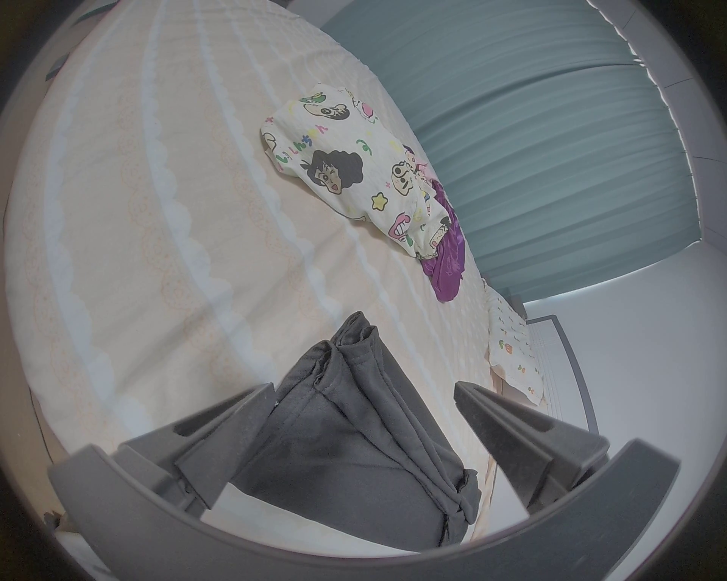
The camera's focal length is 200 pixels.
depth reading for pixel column 432, row 125 - 113.3 cm.
pixel column 278, row 147 z-depth - 14.6 cm.
d(pixel column 315, row 344, pixel column 432, row 125) - 169.3 cm.
pixel column 516, row 208 distance from viewpoint - 114.6 cm.
range pixel column 512, row 189 to pixel column 516, row 208 - 14.3 cm.
